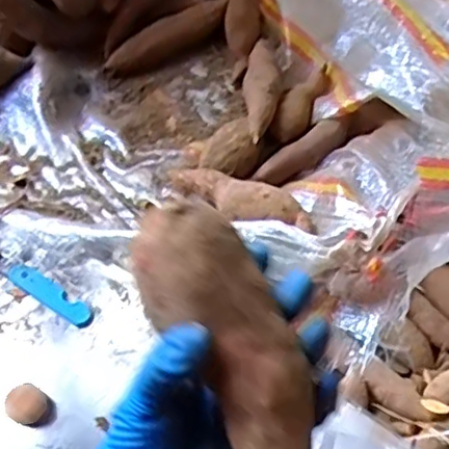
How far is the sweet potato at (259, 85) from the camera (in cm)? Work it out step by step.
Endpoints: (259, 39), (264, 133)
Actual span ≈ 9.5 cm
Span in pixels = √((264 − 259)² + (133 − 39)²) = 94 px
Focal length ≈ 660 px
Distance from the camera = focal length × actual span ÷ span in pixels = 660 × 9.5 ÷ 94 = 66.7 cm
